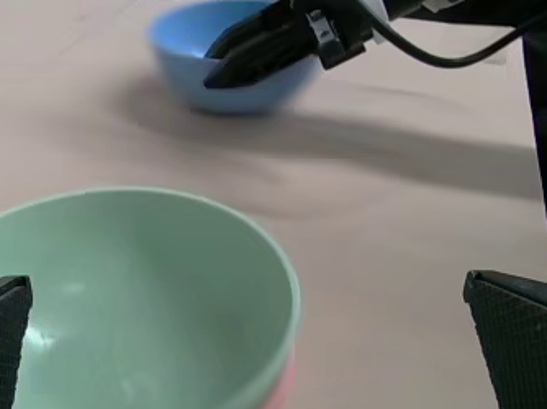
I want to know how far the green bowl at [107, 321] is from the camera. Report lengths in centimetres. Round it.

27 cm, roughly.

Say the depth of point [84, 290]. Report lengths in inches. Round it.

I'd estimate 11 in.

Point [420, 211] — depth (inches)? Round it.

Roughly 15 in.

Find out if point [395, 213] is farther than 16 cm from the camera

yes

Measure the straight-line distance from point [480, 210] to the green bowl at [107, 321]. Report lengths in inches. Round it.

About 9 in.

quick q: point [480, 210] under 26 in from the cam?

yes

